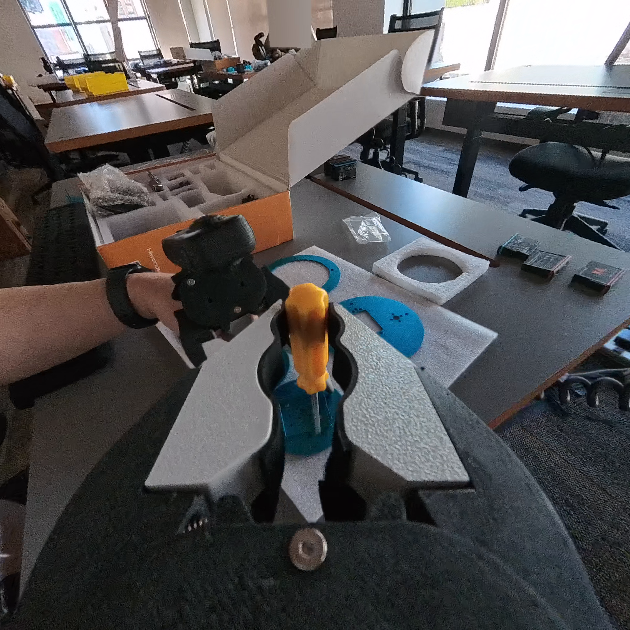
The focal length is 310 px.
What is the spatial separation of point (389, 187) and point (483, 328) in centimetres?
47.2

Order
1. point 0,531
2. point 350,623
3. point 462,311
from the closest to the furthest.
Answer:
point 350,623, point 0,531, point 462,311

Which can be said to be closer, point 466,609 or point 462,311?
point 466,609

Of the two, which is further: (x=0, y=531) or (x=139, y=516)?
(x=0, y=531)

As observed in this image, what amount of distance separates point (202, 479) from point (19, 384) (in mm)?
392

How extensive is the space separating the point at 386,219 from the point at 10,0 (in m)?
7.919

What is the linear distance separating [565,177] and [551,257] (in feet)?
4.107

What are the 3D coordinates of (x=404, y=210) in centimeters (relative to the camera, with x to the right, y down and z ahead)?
(17.3, -20.2, 62.2)

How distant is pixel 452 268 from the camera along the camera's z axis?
45.8 centimetres

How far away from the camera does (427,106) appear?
361.2 cm

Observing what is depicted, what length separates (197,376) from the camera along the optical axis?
0.297 ft

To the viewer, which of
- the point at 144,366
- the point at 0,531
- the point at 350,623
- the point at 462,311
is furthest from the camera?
the point at 462,311

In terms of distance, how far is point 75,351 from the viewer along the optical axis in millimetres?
323

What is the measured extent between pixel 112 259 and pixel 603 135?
139.7 cm

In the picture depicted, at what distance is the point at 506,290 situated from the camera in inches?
16.24

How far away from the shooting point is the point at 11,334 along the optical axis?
29.4 cm

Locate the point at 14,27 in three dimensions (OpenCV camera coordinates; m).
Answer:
(-4.718, -4.482, 5.109)

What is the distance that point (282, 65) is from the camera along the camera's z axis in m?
0.711

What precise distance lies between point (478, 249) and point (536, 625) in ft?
1.732

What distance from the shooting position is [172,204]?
55.2 centimetres

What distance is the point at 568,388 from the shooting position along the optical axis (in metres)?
0.463

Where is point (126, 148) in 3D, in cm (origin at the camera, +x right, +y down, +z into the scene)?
(-76.5, -66.8, 128.9)
